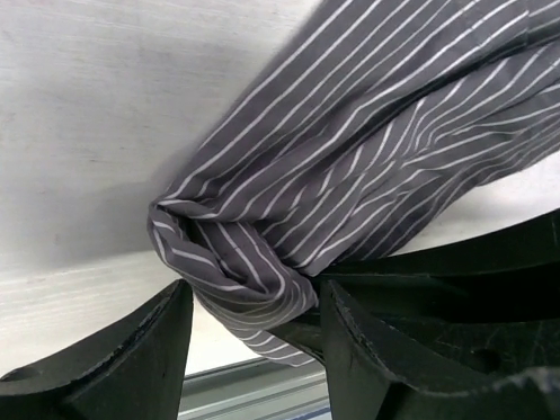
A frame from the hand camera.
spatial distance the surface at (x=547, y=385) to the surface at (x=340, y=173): 13 centimetres
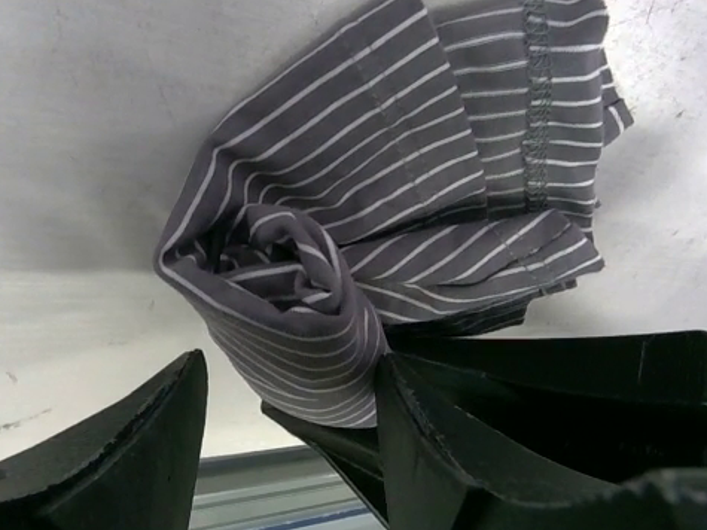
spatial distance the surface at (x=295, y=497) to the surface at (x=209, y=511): 5 centimetres
